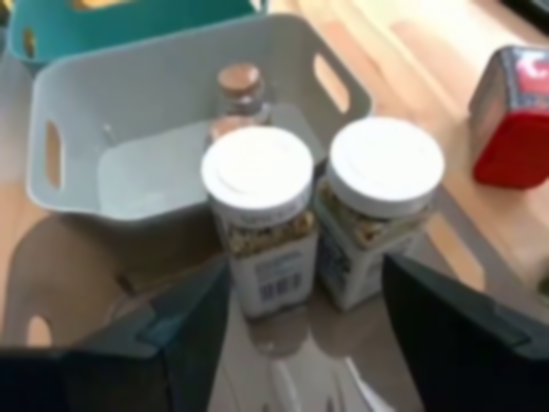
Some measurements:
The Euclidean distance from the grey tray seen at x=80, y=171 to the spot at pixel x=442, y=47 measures three hundred sixty-seven millimetres.
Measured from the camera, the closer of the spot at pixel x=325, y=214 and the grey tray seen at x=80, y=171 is the spot at pixel x=325, y=214.
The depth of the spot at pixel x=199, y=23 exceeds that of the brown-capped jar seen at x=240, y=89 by one hundred forty-six millimetres.
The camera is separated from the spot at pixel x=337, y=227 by one hundred sixty-eight millimetres.
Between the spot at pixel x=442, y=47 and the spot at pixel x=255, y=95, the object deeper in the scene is the spot at pixel x=442, y=47.
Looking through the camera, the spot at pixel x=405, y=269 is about ninety-two millimetres away.
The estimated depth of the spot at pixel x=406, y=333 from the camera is ninety-one millimetres.
